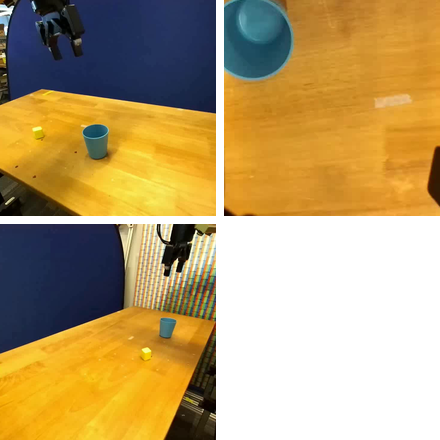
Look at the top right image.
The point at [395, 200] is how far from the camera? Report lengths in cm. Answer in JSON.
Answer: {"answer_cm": 57.7}
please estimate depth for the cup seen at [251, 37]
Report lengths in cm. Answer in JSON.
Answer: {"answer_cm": 45.5}
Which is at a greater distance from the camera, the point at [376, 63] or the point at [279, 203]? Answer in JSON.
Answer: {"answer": "point at [279, 203]"}
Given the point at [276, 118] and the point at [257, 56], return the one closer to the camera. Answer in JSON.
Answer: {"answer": "point at [257, 56]"}
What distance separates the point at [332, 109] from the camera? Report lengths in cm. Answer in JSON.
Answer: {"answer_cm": 51.0}
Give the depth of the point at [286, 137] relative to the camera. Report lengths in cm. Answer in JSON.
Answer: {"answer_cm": 52.7}
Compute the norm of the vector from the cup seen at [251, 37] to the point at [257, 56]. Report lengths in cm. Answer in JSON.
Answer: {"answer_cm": 3.4}
